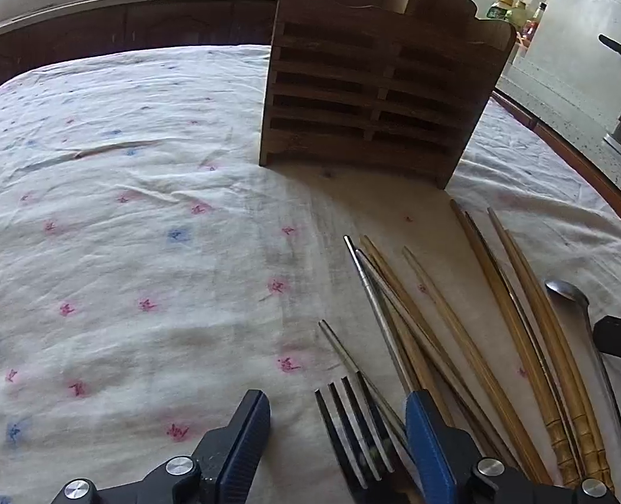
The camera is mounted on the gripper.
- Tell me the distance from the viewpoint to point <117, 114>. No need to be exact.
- That's 0.27 m.
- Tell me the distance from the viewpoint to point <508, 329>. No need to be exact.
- That's 0.17 m.
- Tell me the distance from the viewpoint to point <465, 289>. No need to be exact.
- That's 0.19 m.
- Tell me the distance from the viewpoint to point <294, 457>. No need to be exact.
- That's 0.11 m.
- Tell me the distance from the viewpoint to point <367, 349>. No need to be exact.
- That's 0.15 m.
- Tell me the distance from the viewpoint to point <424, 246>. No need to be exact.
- That's 0.20 m.
